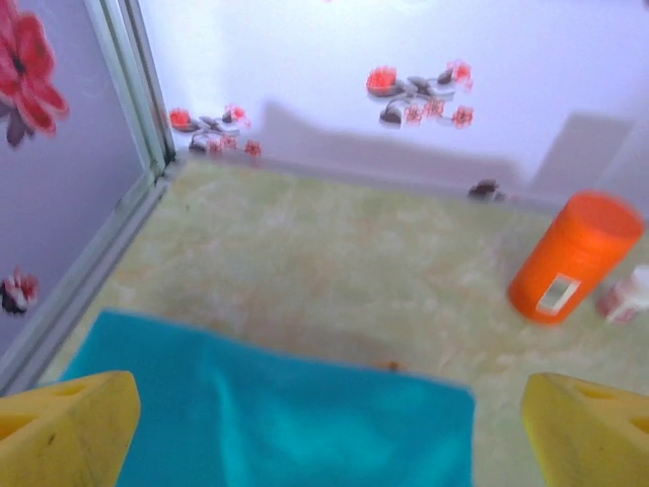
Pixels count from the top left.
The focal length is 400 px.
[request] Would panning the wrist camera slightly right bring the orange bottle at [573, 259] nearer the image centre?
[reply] Yes
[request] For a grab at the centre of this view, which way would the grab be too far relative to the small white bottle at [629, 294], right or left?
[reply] Left
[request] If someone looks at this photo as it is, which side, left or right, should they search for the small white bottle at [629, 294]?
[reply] Right
